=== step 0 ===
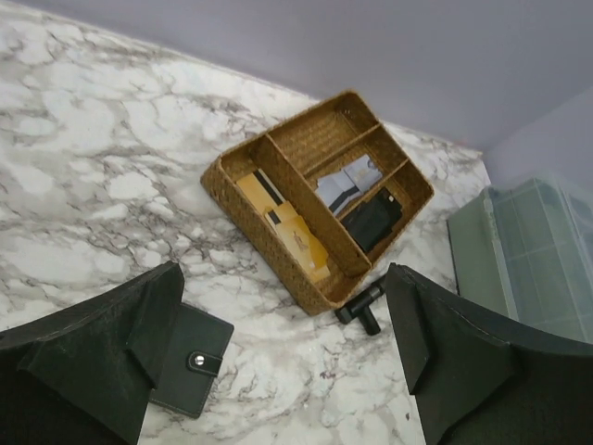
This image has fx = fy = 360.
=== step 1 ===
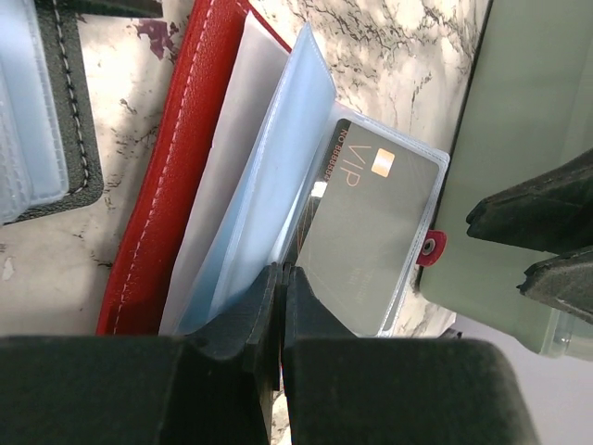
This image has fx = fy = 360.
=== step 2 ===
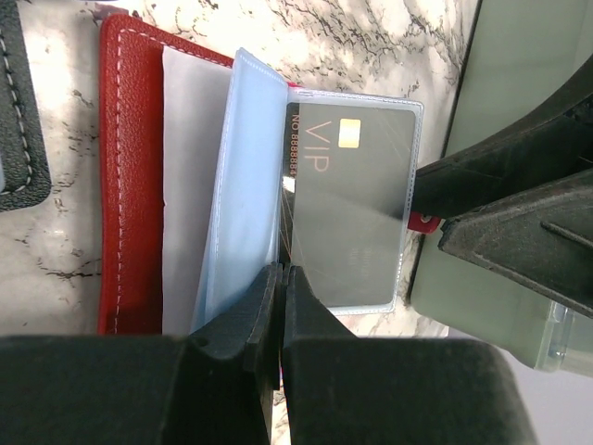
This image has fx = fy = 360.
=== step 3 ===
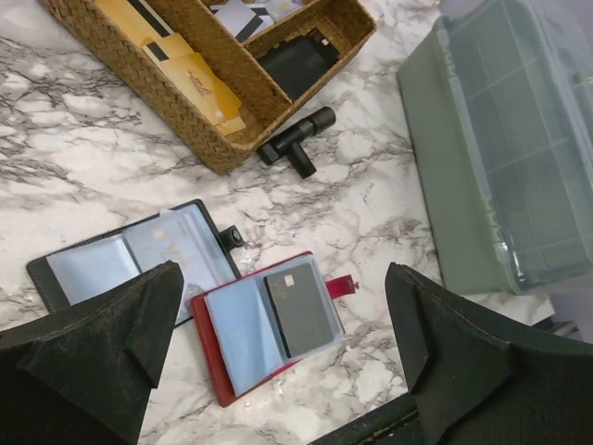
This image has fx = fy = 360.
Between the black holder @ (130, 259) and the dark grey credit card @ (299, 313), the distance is 0.172 m.
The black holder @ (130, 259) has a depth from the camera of 0.316 m.
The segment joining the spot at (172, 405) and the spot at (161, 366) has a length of 0.213 m.
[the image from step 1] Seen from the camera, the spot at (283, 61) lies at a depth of 0.114 m.
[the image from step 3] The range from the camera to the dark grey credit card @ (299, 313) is 0.377 m.
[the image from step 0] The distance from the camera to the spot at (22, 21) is 0.475 m.
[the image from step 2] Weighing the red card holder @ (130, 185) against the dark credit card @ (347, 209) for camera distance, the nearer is the red card holder.
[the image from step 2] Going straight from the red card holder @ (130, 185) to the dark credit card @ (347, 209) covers 0.086 m.
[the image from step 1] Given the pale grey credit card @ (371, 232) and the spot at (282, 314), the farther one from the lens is the pale grey credit card @ (371, 232).
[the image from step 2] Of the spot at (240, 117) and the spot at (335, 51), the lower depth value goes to the spot at (240, 117).
